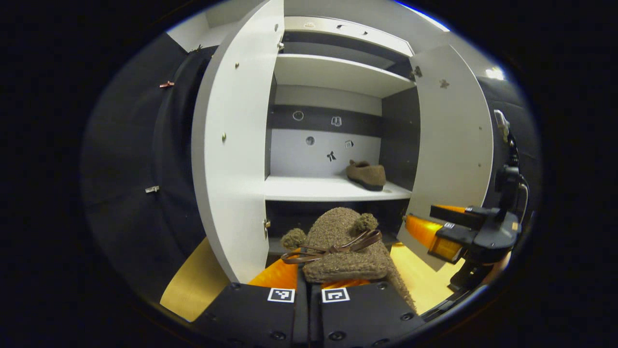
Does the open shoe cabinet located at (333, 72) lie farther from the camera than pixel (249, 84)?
yep
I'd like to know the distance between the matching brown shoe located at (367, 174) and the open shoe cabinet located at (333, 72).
approximately 0.411 meters
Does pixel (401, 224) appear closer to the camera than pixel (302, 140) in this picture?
yep
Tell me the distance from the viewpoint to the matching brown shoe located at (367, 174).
approximately 0.457 meters
